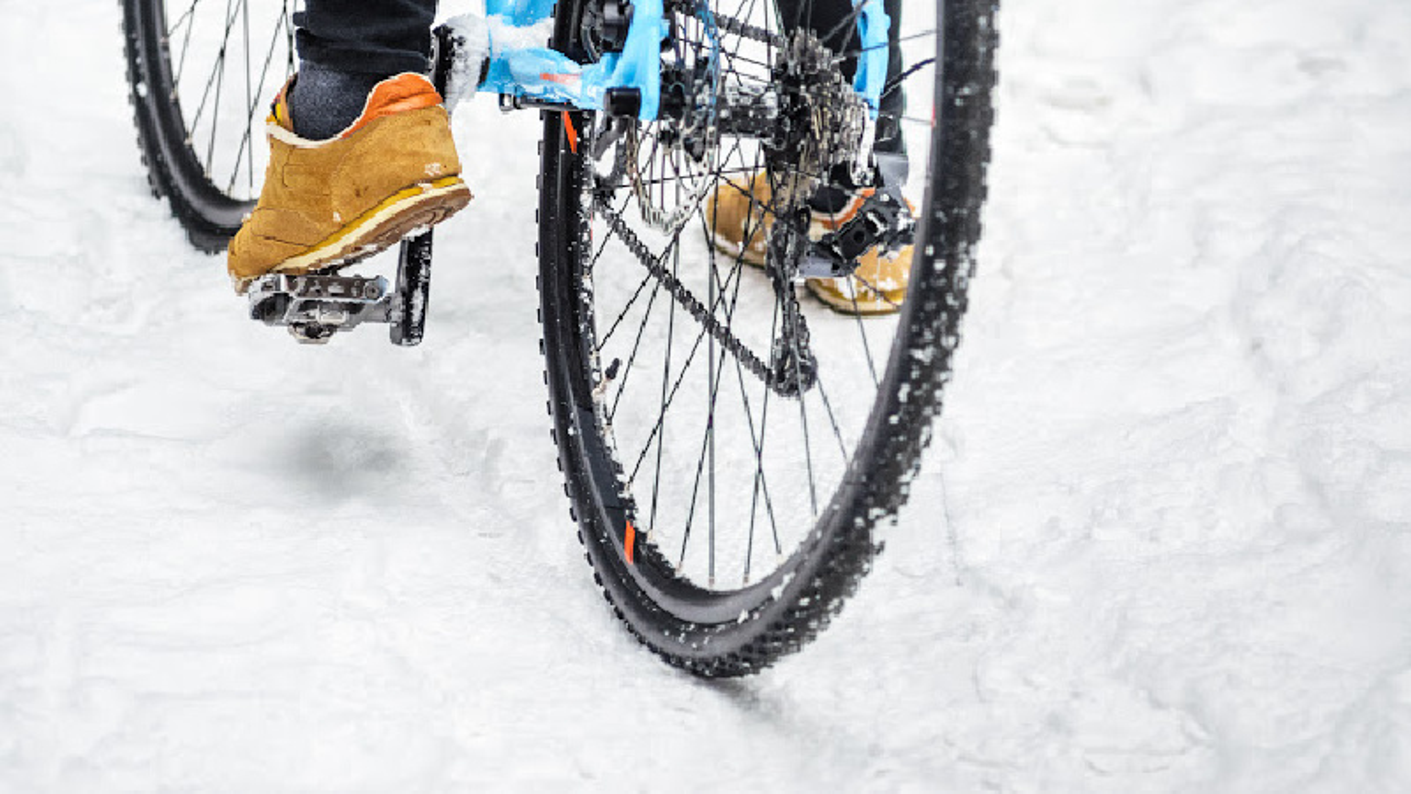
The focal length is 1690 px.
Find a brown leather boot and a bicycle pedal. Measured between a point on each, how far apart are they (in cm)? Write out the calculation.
Brown leather boot: pixel (351, 186), depth ≈ 113.6 cm
Bicycle pedal: pixel (350, 299), depth ≈ 121.0 cm
Gap across the image ≈ 7.4 cm
Depth gap = 121.0 - 113.6 = 7.4 cm
Total distance = √(gap across the image² + depth gap²) = √(7.4² + 7.4²) = 10.5 cm
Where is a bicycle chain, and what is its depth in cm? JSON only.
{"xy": [709, 318], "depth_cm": 124.2}
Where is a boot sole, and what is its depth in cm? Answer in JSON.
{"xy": [378, 228], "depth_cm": 113.9}
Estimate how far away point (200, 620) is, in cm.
108.6
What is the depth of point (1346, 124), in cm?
156.4
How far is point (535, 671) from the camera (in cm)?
111.0
